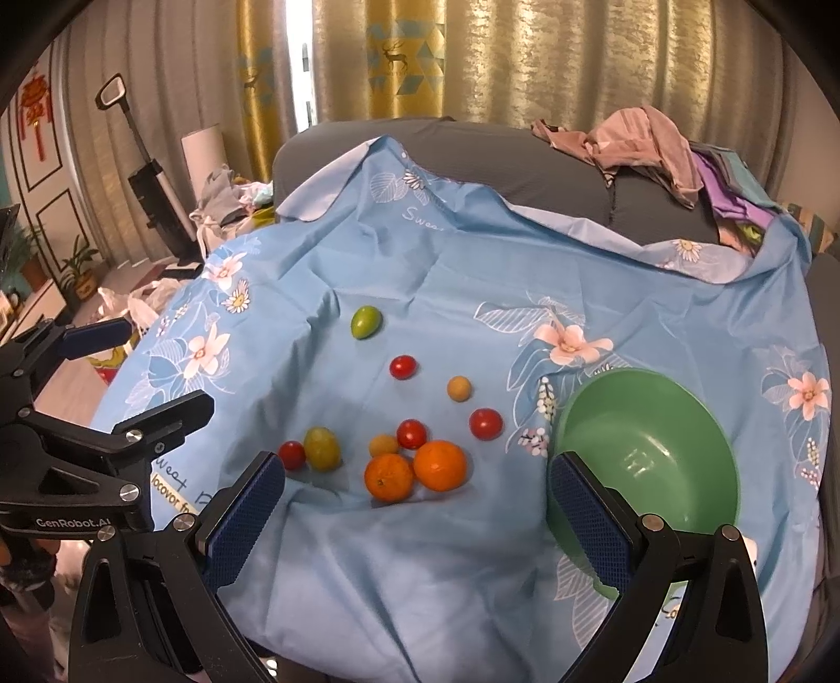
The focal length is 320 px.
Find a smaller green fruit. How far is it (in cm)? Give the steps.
Position in the image: (366, 321)
Edge pixels: (353, 337), (376, 308)
Apparent size = √((376 − 353)² + (337 − 308)²) = 37 px
True size ≈ 4.4 cm
Depth = focal length × true size / apparent size = 320 × 4.4 / 37 = 38.1 cm
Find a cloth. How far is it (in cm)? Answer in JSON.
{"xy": [459, 584], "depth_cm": 20.8}
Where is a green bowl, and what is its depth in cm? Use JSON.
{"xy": [643, 435], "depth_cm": 28.2}
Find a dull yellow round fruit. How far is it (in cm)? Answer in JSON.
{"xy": [459, 387], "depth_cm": 32.6}
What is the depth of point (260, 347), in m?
0.38
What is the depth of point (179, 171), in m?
0.96
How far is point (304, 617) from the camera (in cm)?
18.6
